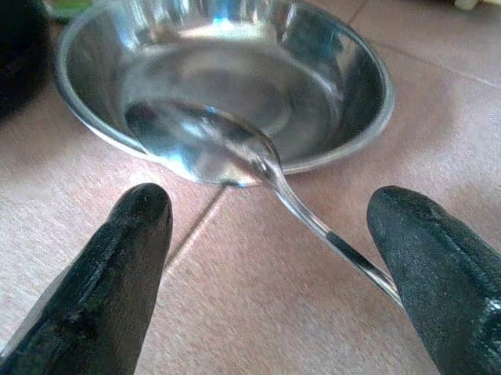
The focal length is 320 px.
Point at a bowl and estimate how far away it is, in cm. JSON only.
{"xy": [279, 64], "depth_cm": 20.8}
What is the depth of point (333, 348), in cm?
11.7
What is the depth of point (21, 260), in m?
0.121
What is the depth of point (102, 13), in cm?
16.9
